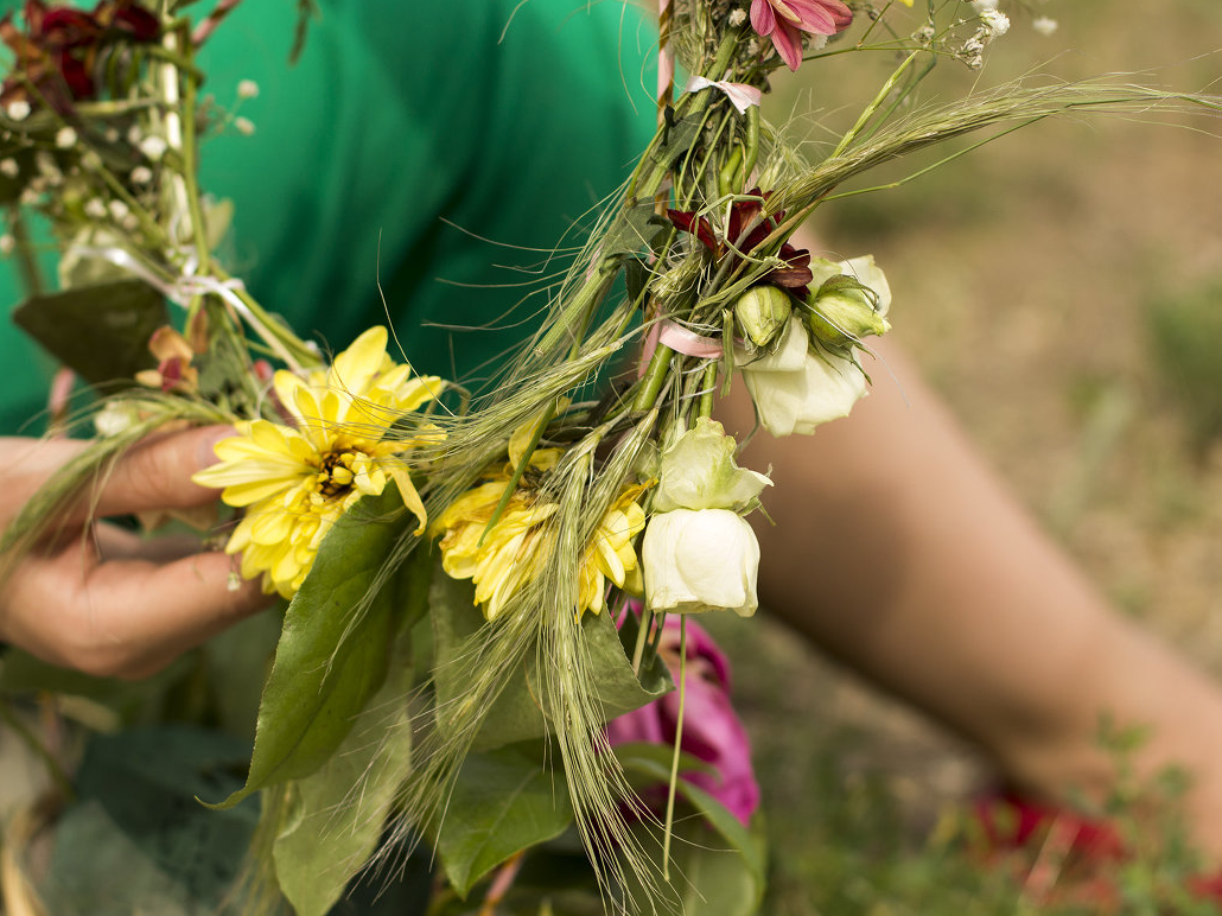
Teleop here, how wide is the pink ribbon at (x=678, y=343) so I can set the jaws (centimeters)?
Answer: ~0.7 centimeters
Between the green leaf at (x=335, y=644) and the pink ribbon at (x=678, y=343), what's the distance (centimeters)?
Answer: ~12.6 centimeters
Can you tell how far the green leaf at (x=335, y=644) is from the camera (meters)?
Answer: ~0.452 meters
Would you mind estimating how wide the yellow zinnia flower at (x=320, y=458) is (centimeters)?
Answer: ~6.6 centimeters
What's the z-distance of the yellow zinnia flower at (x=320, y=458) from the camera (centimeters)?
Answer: ~45.7 centimeters
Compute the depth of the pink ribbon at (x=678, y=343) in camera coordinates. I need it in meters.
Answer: ~0.415 meters
